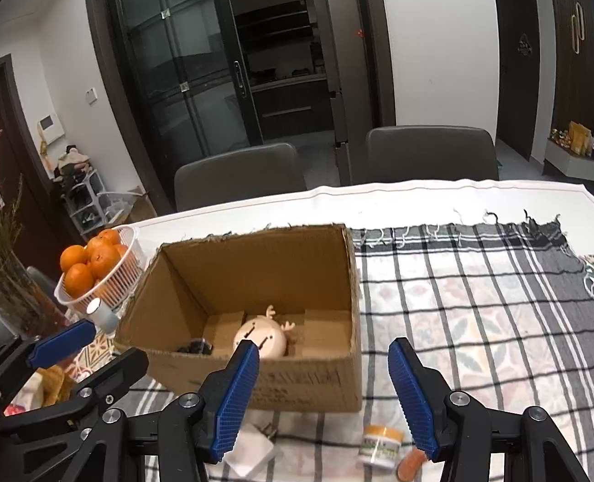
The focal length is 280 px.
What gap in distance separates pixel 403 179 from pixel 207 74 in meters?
1.25

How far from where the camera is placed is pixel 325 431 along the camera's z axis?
0.818ft

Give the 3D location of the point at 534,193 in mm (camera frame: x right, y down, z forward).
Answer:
(575, -139, 502)

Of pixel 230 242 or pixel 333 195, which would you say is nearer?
pixel 230 242

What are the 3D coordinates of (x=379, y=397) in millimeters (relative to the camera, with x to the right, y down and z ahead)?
(89, 173, 266)

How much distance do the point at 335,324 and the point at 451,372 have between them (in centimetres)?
16.0

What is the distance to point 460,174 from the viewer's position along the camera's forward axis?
62.0cm

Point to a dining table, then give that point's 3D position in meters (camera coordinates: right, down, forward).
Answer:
(455, 196), at (0.343, -0.107, 0.544)

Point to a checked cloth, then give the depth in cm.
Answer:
(500,304), 31.4 cm

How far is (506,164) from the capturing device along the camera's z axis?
2.10 metres

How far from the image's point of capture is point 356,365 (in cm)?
18.5

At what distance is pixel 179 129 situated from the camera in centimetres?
151.7

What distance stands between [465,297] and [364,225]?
23.6cm

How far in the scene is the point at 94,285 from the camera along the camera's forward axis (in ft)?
1.49

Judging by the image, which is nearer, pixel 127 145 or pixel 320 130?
pixel 127 145

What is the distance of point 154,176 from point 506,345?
1957mm

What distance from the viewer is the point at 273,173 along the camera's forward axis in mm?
681

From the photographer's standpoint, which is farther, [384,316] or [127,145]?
[127,145]

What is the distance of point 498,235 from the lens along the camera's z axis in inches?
16.59
